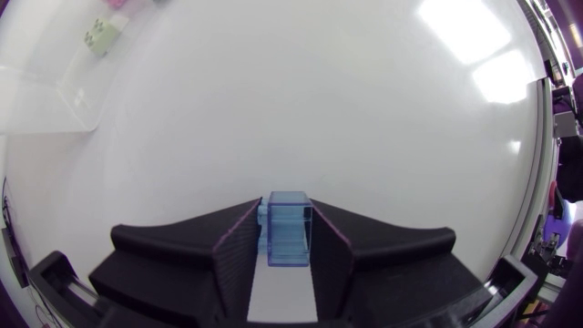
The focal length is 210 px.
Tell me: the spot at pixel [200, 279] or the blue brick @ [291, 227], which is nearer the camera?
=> the spot at pixel [200, 279]
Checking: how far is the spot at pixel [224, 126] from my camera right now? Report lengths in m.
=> approx. 0.128 m
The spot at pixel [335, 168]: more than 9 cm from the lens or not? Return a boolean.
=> true
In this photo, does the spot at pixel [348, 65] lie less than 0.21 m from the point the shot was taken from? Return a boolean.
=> true
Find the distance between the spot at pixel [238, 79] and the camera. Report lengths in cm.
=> approx. 13.0 cm
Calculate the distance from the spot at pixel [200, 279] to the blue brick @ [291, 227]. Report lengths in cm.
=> approx. 6.0 cm
